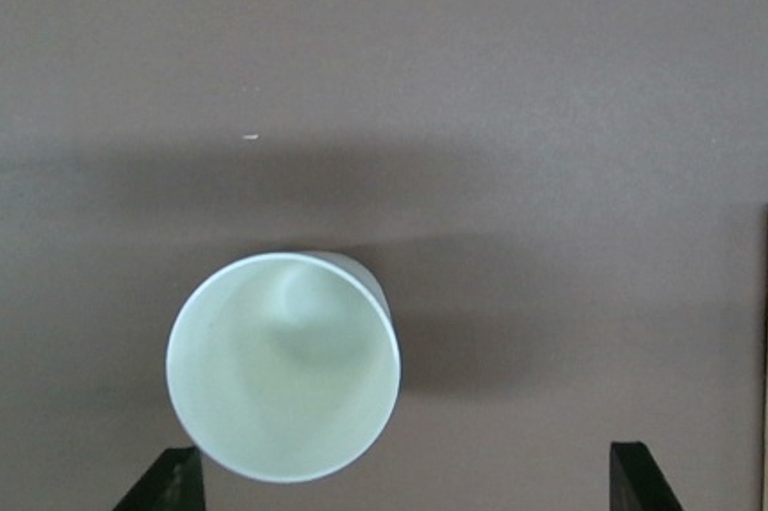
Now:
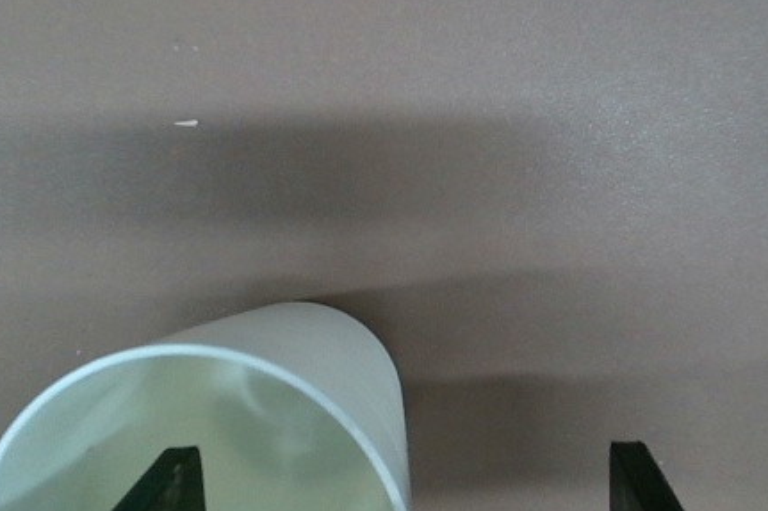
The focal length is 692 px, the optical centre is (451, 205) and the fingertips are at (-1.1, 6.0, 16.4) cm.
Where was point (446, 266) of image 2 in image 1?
[416, 229]
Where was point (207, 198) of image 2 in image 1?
[262, 185]
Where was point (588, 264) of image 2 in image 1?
[506, 229]
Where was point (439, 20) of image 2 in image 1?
[413, 74]
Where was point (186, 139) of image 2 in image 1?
[250, 147]
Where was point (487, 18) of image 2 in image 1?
[443, 73]
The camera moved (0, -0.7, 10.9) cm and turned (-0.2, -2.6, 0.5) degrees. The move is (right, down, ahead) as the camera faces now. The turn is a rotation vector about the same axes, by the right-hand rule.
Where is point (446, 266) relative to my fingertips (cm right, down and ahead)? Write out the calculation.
Match in image 1: (416, 229)
Lens distortion: small
Without the rotation = (416, 229) rotated by (0.2, 2.6, -0.5) degrees = (448, 227)
Shift in y = 227 - 266 = -39 px
Pixels from centre = 227 - 205 = 22 px
Depth = (focal length × move down - pixels from centre × move ahead) / shift = (692 × (-0.7) - 22 × 10.9) / (-39) = (-484.4 - 239.8) / (-39) = -724.2 / (-39) = 18.6 cm
Right of the camera = (x - centre x) × depth / focal length = (446 - 451) × 18.6 / 692 = -0.1 cm
Down from the camera = (y - centre y) × depth / focal length = (266 - 205) × 18.6 / 692 = 1.6 cm
From the fingertips = (right, down, depth) - fingertips = (-0.1, 1.6, 18.6) - (-1.1, 6.0, 16.4) = (1.0, -4.4, 2.2) cm
Would closing now pinch that exact spot? no
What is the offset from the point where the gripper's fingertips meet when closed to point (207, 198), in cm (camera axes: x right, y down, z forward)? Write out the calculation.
Match in image 1: (262, 185)
Lens distortion: small
Without the rotation = (262, 185) rotated by (0.2, 2.6, -0.5) degrees = (295, 184)
Shift in x = 295 - 207 = 88 px
Pixels from centre = 295 - 451 = -156 px
Depth = (focal length × move right - pixels from centre × move ahead) / shift = (692 × 0 - (-156) × 10.9) / 88 = (0 - (-1700.4)) / 88 = 1700.4 / 88 = 19.3 cm
Right of the camera = (x - centre x) × depth / focal length = (207 - 451) × 19.3 / 692 = -6.8 cm
Down from the camera = (y - centre y) × depth / focal length = (198 - 205) × 19.3 / 692 = -0.2 cm
From the fingertips = (right, down, depth) - fingertips = (-6.8, -0.2, 19.3) - (-1.1, 6.0, 16.4) = (-5.7, -6.2, 2.9) cm
Would closing now pinch that exact spot? no
